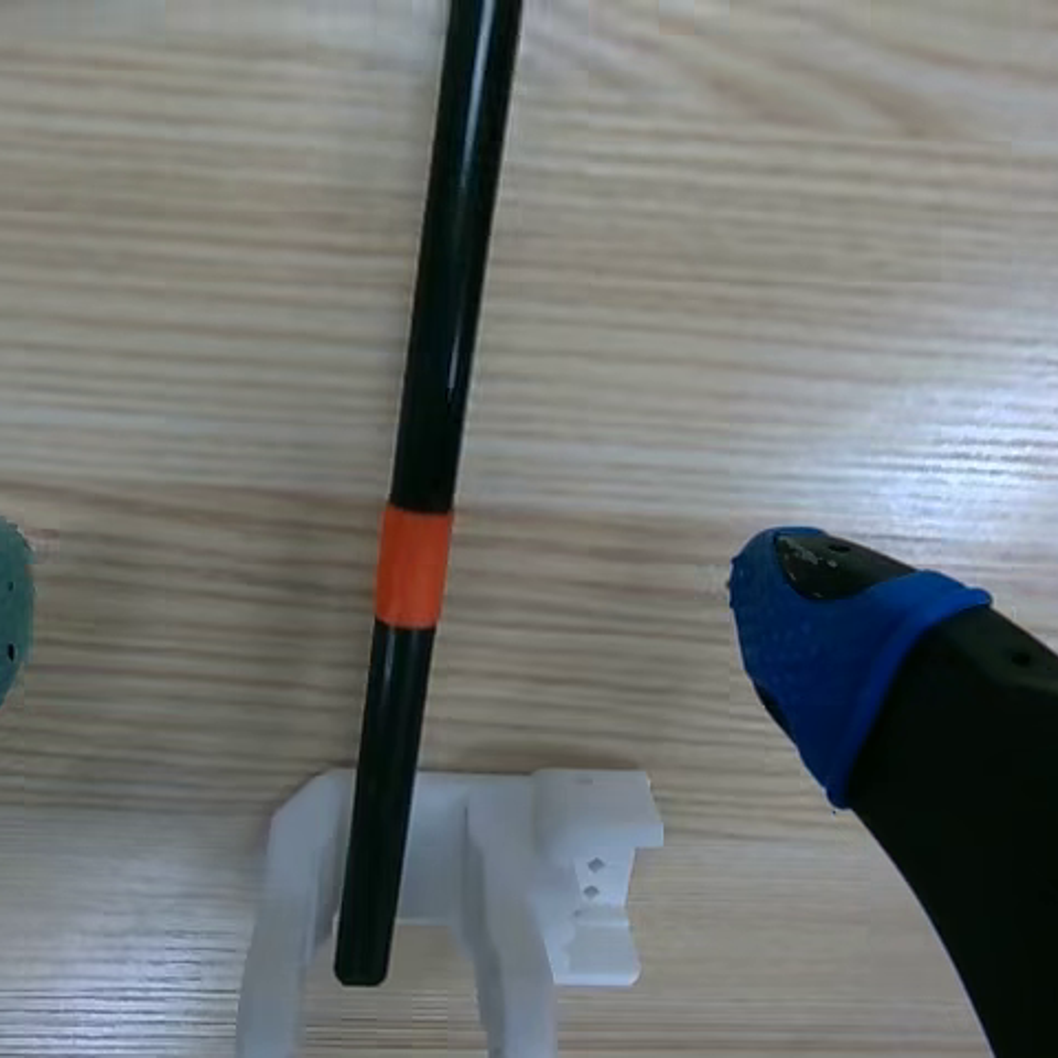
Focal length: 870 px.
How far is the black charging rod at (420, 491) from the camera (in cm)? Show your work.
Physical size: about 1.1 cm
Endpoints: (390, 487), (451, 495)
Apparent size = sqrt((451 - 390)^2 + (495 - 487)^2) = 62 px
Distance = focal length * physical size / apparent size = 870 * 1.1 / 62 = 15.4 cm
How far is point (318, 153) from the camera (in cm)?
15.8
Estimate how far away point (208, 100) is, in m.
0.154
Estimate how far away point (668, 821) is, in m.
0.217
